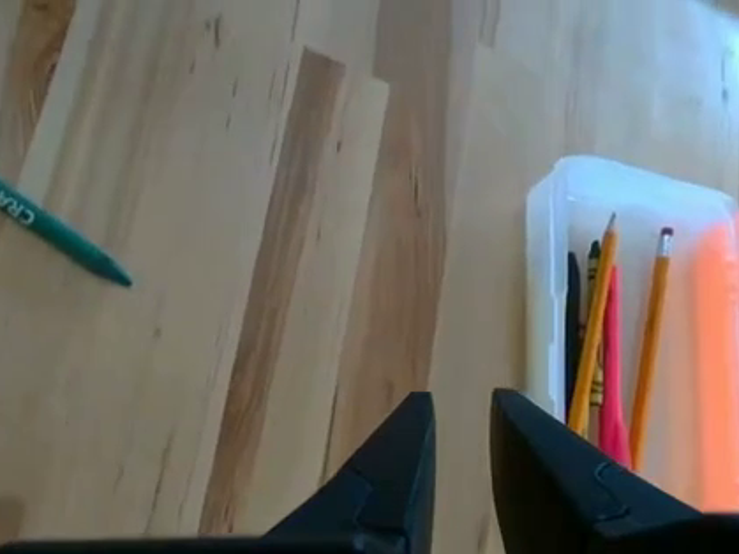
Looking from the camera, where would a wedge on the green crayon seen at [6, 196] stop it from drifting sideways into the pink marker seen at [612, 394], left or right? -> right
As seen from the camera, a string stretched from the green crayon seen at [6, 196] to the gripper would run in which direction, right or left? -> right
Does the left half of the photo contain more or less of the pink marker seen at [612, 394] than the right half? -> less
